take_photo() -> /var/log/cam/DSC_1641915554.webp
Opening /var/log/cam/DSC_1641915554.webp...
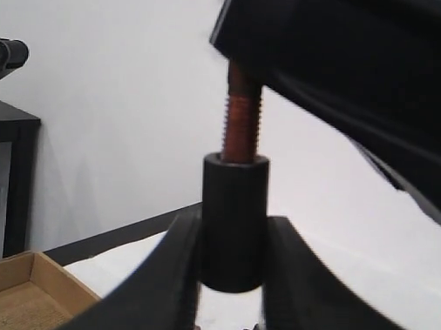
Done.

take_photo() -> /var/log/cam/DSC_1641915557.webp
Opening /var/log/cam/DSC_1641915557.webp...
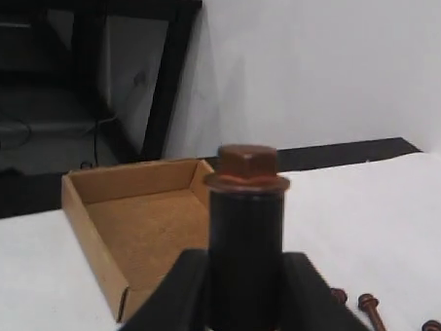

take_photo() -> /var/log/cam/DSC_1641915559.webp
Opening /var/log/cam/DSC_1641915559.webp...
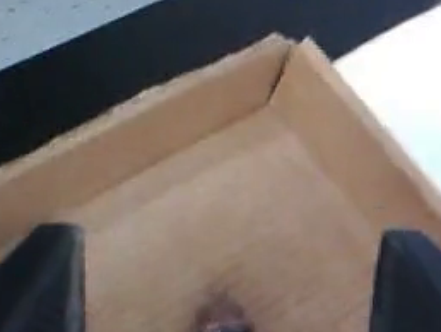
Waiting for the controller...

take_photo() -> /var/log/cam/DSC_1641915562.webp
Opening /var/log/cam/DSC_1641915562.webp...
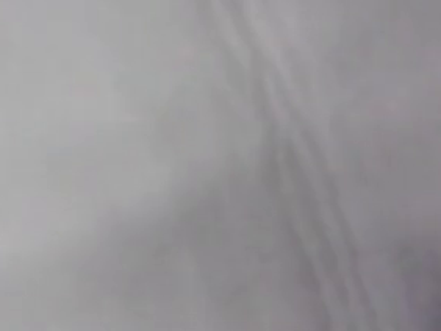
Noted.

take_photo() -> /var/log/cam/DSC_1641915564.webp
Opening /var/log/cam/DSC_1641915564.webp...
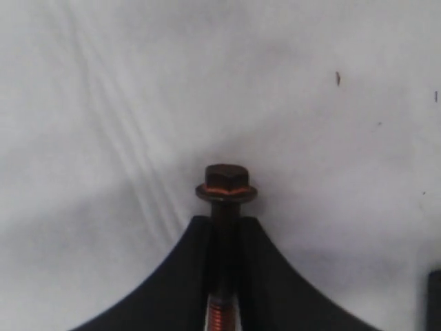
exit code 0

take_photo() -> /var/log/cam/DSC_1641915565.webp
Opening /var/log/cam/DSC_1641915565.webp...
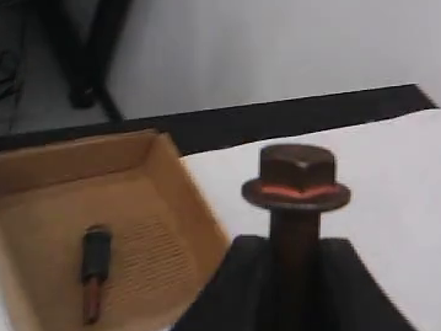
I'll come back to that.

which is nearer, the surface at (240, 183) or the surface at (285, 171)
The surface at (285, 171)
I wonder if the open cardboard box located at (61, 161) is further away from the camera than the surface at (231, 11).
Nope
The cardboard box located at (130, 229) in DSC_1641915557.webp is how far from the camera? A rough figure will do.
Roughly 47cm
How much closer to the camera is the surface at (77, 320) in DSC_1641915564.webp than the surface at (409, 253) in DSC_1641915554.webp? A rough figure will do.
64cm
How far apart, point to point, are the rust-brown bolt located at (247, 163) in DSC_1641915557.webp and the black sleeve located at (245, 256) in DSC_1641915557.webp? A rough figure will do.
Roughly 2cm
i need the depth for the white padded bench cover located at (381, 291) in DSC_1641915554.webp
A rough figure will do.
Roughly 69cm
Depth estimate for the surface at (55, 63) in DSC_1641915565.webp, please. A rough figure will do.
Roughly 173cm
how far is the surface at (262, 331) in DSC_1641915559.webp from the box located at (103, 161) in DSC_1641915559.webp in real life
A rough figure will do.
Roughly 8cm
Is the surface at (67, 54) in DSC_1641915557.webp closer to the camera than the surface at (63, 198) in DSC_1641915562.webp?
Nope
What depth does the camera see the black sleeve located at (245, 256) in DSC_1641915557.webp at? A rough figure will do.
Roughly 11cm
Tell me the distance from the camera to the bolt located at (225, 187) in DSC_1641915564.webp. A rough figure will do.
Roughly 10cm
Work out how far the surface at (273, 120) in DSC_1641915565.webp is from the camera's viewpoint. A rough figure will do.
Roughly 67cm
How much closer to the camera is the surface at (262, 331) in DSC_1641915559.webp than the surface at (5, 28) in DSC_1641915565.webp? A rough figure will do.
148cm
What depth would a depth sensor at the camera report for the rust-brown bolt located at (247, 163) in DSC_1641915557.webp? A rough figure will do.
Roughly 11cm
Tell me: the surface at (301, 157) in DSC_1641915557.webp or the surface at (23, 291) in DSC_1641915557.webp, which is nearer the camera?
The surface at (23, 291) in DSC_1641915557.webp
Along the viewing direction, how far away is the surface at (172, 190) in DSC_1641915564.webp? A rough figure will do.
Roughly 12cm
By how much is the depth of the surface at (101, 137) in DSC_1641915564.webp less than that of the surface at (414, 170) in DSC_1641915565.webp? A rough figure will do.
58cm
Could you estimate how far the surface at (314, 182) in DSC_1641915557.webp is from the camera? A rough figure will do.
Roughly 64cm
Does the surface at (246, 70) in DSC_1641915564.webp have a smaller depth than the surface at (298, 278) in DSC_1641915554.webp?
Nope
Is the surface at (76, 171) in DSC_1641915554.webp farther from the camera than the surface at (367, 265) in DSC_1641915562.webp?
Yep
